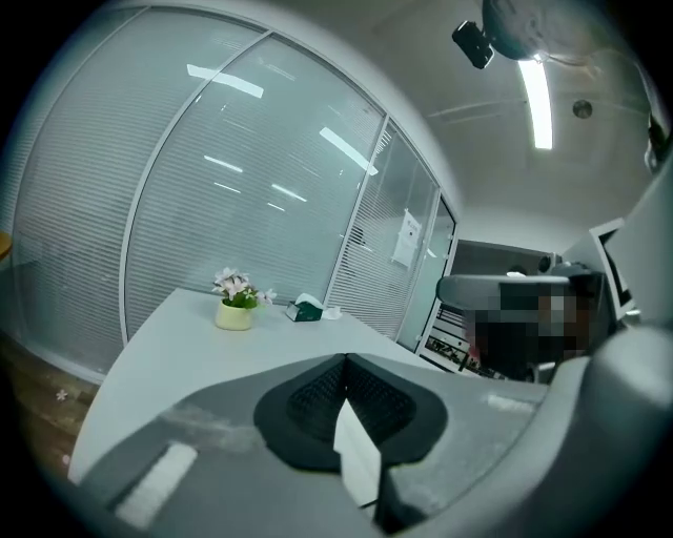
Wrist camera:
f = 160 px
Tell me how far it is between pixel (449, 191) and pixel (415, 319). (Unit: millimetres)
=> 1719 millimeters
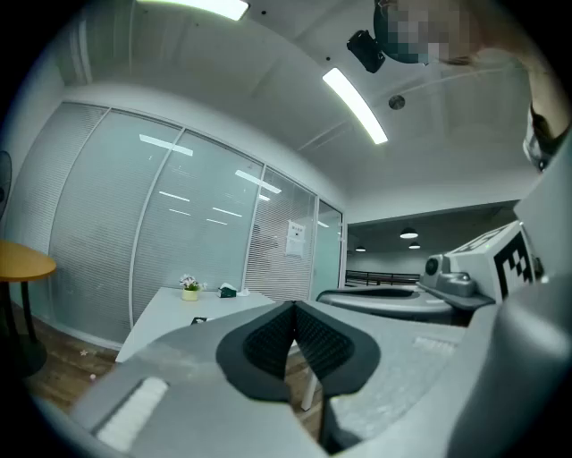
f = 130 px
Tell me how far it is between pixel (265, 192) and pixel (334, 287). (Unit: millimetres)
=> 2037 millimeters
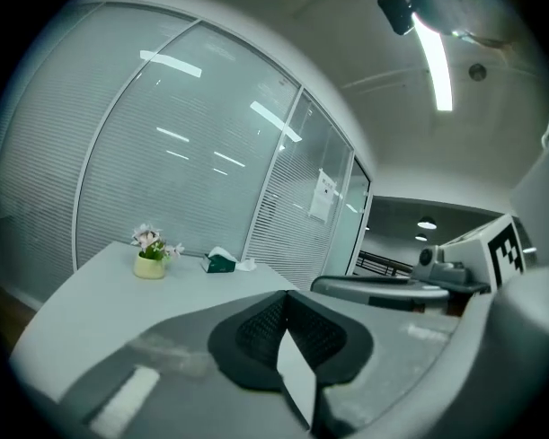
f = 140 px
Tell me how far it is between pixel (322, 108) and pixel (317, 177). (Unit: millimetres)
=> 733 millimeters
